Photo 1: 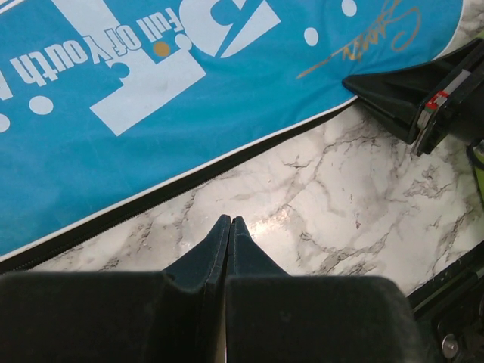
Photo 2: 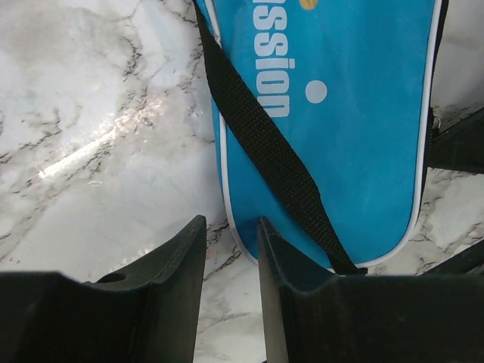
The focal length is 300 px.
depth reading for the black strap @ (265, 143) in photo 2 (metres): 0.137
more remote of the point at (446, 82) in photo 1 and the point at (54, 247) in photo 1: point at (446, 82) in photo 1
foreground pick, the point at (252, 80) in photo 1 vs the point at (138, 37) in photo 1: point at (138, 37) in photo 1
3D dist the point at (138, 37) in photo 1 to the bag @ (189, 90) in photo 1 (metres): 0.051
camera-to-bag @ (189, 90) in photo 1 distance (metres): 0.222
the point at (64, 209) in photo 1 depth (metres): 0.196
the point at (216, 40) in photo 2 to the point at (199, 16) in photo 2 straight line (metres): 0.015
